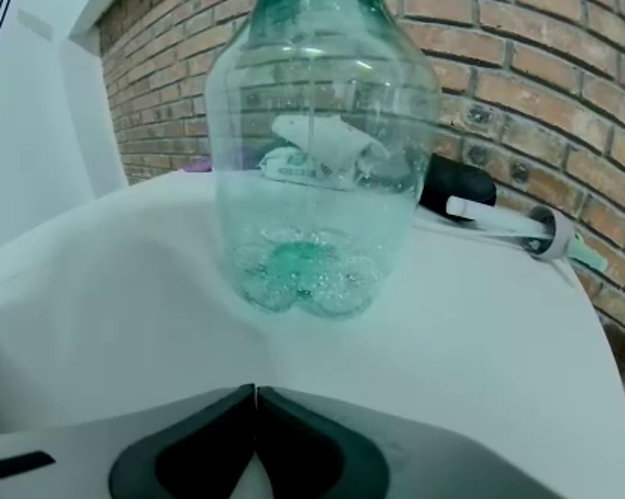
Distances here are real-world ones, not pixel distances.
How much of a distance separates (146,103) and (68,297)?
87.7cm

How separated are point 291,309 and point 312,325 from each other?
19 millimetres

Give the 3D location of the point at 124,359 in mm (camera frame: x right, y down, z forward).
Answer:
(-110, 65, 96)

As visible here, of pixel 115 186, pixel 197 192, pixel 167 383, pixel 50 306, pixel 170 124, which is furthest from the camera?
pixel 115 186

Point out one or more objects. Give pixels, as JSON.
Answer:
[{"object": "bottle", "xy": [323, 112]}]

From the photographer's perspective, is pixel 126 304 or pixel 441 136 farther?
pixel 441 136

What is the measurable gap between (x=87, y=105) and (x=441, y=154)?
1.404 metres

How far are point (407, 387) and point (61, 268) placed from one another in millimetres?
340

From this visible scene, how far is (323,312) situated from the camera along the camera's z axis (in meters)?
0.147

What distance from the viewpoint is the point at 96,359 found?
3.56 inches

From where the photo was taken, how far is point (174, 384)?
0.303 feet

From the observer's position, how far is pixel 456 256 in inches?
9.03

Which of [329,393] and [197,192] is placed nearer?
[329,393]

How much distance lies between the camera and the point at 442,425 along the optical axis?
9.5 centimetres

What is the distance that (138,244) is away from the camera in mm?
201

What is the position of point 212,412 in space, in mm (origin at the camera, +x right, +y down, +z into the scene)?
(-35, 62, 67)

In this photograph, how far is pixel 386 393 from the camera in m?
0.108

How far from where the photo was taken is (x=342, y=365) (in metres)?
0.119
